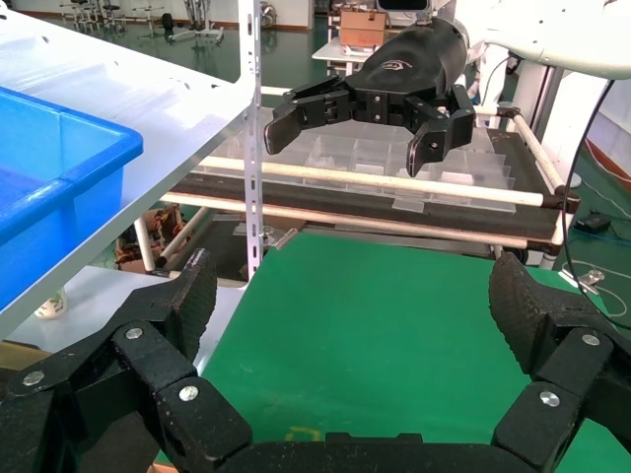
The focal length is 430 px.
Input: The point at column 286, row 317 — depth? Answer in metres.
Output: That's 0.66 metres.
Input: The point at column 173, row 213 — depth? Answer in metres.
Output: That's 2.00 metres.
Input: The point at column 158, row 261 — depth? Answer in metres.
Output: That's 1.34 metres.
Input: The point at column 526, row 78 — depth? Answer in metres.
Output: That's 1.84 metres.
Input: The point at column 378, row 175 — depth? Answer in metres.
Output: That's 0.97 metres.
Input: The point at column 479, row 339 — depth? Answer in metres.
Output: That's 0.64 metres.
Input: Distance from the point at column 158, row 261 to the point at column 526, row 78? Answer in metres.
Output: My estimate is 1.68 metres.
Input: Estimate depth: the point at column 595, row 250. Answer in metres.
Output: It's 2.39 metres away.
